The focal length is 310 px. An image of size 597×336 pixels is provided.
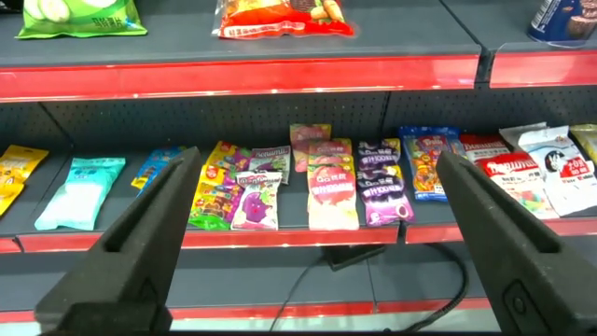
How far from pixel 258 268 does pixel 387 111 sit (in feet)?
2.119

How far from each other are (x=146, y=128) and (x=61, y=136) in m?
0.257

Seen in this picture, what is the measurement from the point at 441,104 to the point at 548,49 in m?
0.449

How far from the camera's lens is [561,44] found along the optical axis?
371mm

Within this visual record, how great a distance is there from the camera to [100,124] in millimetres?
846

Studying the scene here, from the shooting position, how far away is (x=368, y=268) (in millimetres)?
1032

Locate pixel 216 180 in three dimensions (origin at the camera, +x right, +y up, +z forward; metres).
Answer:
(-0.201, -0.021, 0.775)

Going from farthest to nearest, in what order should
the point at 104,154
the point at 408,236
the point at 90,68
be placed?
1. the point at 104,154
2. the point at 408,236
3. the point at 90,68

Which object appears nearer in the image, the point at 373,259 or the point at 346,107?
the point at 346,107

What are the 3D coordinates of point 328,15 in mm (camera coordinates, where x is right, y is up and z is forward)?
(43, 207, 402)

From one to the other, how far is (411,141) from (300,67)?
52.5 centimetres

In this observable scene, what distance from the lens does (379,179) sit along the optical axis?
0.754m

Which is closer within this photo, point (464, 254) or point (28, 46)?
point (28, 46)

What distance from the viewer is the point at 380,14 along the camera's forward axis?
450mm

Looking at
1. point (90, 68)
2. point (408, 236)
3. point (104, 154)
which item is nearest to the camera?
point (90, 68)

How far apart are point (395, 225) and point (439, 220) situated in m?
0.105

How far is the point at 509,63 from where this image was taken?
0.372 m

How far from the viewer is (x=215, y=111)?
0.816 metres

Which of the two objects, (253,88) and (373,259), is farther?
(373,259)

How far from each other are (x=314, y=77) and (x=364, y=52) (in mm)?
67

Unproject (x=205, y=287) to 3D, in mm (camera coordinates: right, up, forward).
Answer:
(-295, -374, 993)

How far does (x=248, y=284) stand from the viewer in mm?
998

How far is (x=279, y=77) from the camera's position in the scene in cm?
37.9
